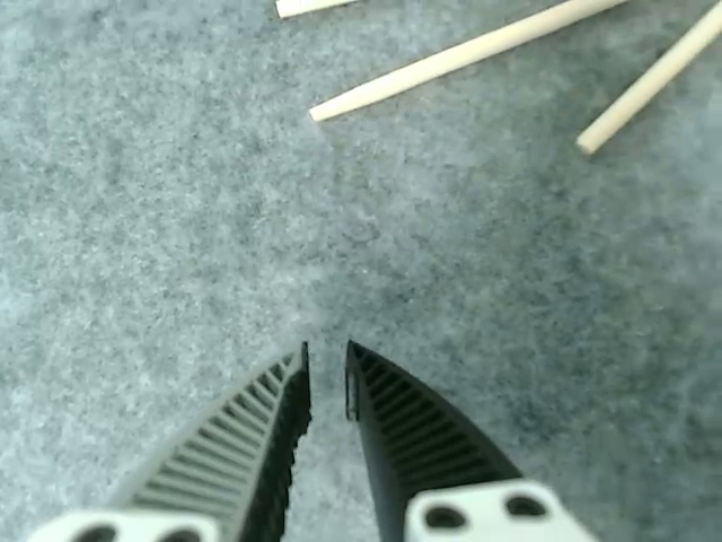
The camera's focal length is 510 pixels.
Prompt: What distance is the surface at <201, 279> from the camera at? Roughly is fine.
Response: 6 inches from the camera.

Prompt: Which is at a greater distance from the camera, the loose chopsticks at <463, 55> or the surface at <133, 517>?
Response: My answer is the loose chopsticks at <463, 55>.

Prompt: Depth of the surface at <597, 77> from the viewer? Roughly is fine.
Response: Somewhere near 5 inches.

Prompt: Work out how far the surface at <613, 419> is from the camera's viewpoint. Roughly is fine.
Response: I'd estimate 5 inches.

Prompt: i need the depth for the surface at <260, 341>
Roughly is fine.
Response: It's 6 inches away.

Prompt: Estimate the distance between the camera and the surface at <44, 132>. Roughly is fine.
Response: Its depth is about 6 inches.

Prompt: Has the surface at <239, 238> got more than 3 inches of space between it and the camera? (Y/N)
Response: Y

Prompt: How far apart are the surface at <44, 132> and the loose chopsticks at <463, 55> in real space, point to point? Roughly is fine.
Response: They're about 5 inches apart.

